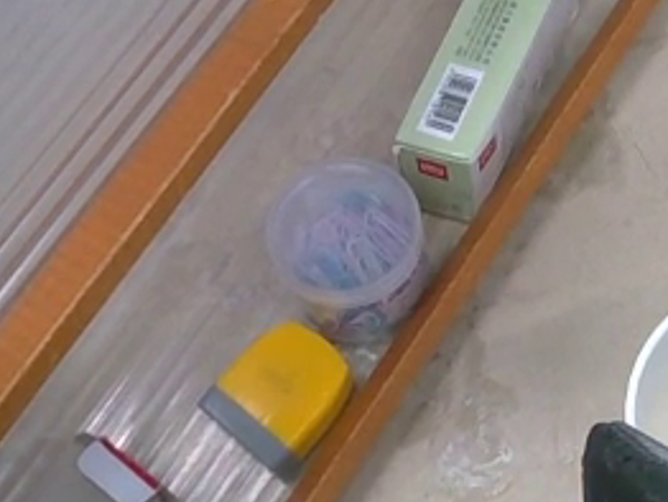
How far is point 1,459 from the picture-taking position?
0.42 meters

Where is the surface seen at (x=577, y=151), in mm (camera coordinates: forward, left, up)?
(431, -105, 43)

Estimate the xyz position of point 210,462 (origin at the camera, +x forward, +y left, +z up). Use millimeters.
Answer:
(402, 50, -86)

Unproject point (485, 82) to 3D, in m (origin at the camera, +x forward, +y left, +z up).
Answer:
(0.389, -0.059, 0.065)

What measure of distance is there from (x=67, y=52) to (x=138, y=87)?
3.2cm

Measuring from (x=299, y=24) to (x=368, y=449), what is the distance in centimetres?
17.8

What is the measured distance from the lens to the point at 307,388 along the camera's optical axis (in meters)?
0.38

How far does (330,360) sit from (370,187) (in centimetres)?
6.9

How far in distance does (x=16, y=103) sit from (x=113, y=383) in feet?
0.51

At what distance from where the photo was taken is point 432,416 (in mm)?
392

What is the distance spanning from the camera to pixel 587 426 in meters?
0.38

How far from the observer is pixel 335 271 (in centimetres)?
38.3

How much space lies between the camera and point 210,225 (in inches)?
18.03

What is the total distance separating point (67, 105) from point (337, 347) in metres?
0.15

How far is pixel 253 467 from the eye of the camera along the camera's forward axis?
39.7 cm

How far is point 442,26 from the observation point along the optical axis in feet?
1.57

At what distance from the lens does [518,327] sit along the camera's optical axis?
400mm
